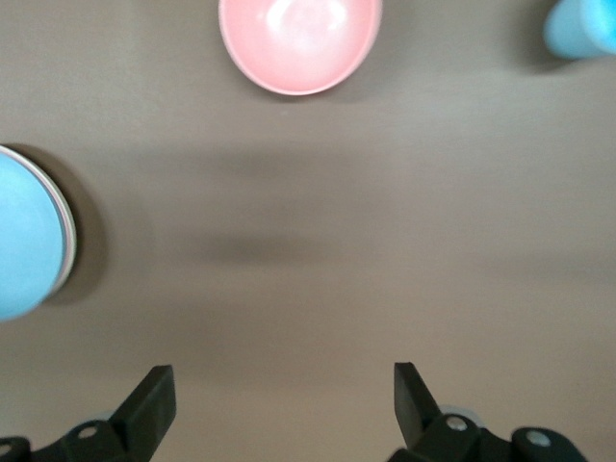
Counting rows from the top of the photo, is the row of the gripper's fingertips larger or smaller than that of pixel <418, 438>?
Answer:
smaller
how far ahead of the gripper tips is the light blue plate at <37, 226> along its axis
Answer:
around 27.1cm
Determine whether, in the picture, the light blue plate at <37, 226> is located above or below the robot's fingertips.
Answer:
above
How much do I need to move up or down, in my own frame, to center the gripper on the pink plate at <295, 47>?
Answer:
21.5cm up
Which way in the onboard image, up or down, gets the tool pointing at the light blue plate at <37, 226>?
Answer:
up
